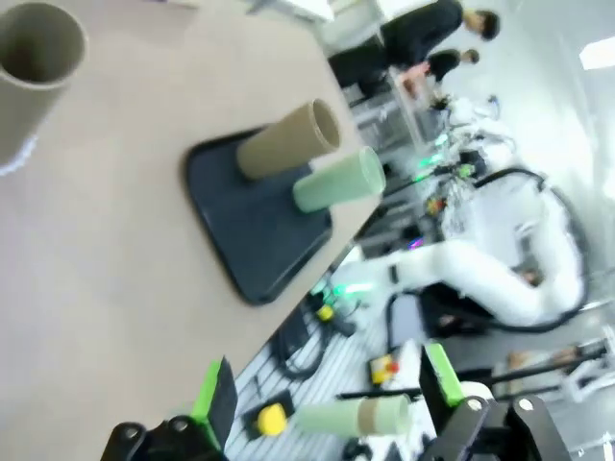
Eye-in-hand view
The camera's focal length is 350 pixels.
Question: Camera-wise, pixel (143, 138) or pixel (66, 133), which is closer? Tell me briefly.
Answer: Pixel (66, 133) is closer to the camera.

Question: What's the straight distance from pixel (599, 155) over to pixel (462, 73) (metres)? Tell me briefly.
Answer: That's roughly 2.09m.

Question: What's the distance to pixel (599, 155) from the camera position (metres)? Tell me briefly.
Answer: 2.80m or so.

Question: Compute the depth of pixel (393, 392) in camera coordinates. I need it in metres. Tell me briefly.
Answer: Roughly 0.68m from the viewpoint.

Question: Could you estimate how far pixel (462, 73) is from the camera (metres)? Tell me briefly.
Answer: Its depth is about 4.02m.

Question: ok so pixel (554, 115) and pixel (568, 338), which one is further away from the camera in this shot
Tell me briefly.
Answer: The more distant is pixel (554, 115).

